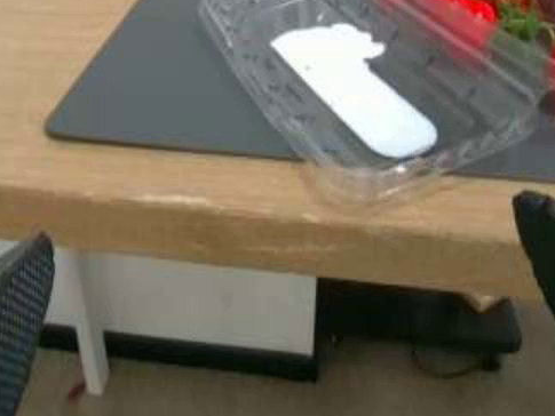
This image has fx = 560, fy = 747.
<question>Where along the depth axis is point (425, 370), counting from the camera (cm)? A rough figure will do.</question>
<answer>~116 centimeters.</answer>
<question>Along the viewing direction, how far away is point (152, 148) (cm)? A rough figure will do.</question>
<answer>~24 centimeters.</answer>
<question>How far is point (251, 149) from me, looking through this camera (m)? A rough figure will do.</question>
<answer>~0.24 meters.</answer>
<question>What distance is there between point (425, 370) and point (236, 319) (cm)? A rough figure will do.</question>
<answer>~40 centimeters.</answer>
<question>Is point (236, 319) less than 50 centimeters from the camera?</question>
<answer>No.</answer>
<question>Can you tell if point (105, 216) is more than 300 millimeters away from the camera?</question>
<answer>No.</answer>
